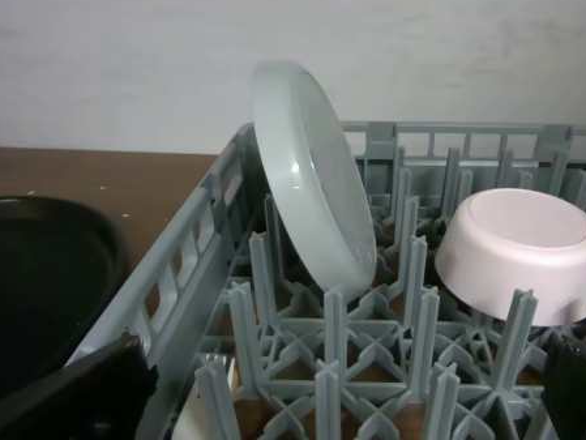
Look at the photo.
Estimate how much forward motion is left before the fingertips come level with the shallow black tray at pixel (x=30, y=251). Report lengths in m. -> Roughly 0.26 m
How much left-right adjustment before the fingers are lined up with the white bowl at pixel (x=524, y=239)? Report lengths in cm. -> 12 cm to the right
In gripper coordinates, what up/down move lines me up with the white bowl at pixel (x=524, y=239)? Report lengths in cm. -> 7 cm down
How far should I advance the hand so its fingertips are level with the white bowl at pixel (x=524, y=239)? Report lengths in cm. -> Roughly 18 cm
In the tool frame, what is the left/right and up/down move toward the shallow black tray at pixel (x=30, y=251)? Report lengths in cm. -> 30 cm to the left; 13 cm down
